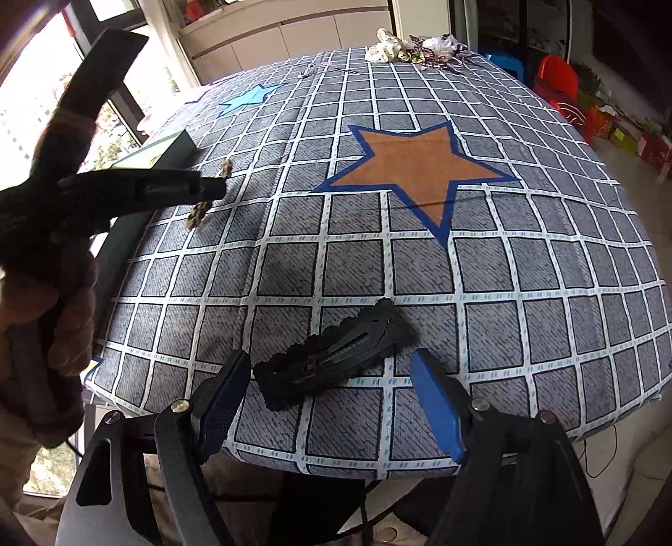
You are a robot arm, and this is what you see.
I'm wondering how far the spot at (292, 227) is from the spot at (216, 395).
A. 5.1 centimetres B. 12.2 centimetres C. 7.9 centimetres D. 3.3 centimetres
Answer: B
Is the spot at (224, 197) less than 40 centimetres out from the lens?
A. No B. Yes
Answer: B
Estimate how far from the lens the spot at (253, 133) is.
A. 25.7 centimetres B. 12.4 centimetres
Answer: A
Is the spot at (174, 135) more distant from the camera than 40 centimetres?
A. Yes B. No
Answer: B
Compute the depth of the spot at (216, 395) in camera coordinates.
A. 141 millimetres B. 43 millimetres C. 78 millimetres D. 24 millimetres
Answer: C
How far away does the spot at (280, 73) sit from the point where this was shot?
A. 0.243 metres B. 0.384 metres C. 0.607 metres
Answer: B
